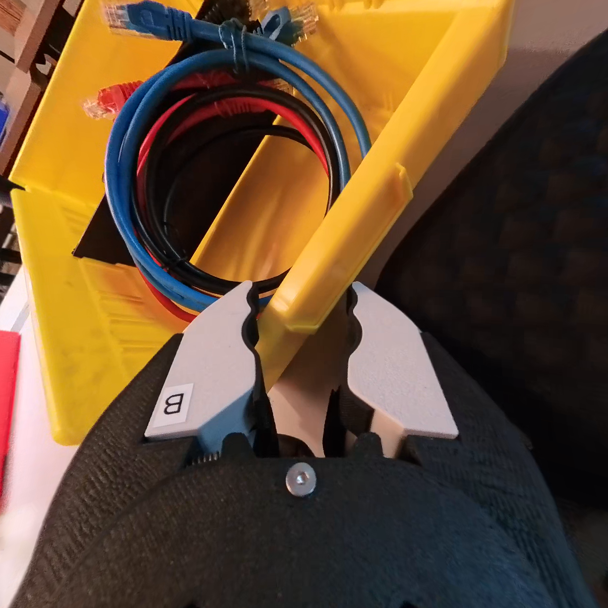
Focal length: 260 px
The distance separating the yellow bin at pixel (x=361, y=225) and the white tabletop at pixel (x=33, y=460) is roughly 50 cm.
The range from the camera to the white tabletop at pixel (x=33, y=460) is 33 cm.
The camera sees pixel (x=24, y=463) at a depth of 34 cm.
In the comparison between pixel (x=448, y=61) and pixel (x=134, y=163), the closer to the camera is pixel (x=448, y=61).
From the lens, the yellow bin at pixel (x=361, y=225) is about 10 cm away.
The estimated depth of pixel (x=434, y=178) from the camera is 14 cm.
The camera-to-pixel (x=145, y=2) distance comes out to 13 cm.
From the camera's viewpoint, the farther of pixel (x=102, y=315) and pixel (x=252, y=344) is pixel (x=102, y=315).
